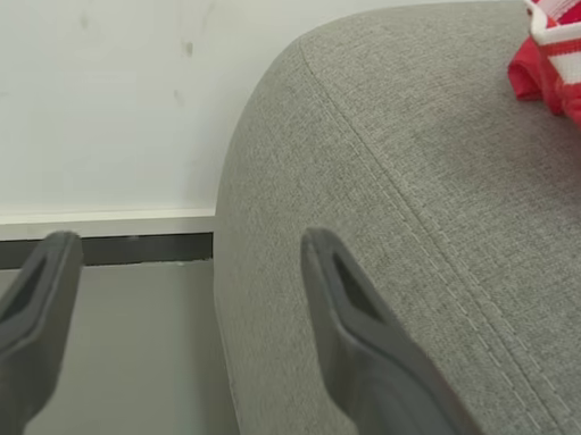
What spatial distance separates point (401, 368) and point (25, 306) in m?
0.06

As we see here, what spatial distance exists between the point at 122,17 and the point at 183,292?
0.27 metres

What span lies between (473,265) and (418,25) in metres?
0.18

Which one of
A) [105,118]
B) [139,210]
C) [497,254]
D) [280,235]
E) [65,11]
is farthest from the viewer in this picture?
[139,210]

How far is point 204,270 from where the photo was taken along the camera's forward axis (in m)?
0.59

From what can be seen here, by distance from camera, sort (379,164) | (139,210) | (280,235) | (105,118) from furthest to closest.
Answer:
(139,210) → (105,118) → (280,235) → (379,164)

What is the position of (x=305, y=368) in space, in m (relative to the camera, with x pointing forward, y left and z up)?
(0.221, -0.006, -0.059)

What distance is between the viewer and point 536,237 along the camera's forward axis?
0.18 meters

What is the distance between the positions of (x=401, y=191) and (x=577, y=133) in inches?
2.56

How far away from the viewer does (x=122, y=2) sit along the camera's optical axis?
434mm

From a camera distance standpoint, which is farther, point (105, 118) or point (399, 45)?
point (105, 118)

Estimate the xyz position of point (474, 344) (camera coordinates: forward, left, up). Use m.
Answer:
(0.163, -0.051, -0.035)

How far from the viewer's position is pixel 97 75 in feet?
1.52

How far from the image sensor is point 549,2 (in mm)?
198

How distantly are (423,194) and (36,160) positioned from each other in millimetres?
407

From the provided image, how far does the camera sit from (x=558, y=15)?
20.1 centimetres

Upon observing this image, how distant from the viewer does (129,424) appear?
17.77 inches

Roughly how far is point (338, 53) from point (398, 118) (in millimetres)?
71

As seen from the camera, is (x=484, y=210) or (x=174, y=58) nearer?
(x=484, y=210)

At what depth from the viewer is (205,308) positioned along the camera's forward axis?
556 millimetres

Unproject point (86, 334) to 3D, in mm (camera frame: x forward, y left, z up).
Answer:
(510, 193, -111)

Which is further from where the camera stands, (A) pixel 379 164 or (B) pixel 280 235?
(B) pixel 280 235

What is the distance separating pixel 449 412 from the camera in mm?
71
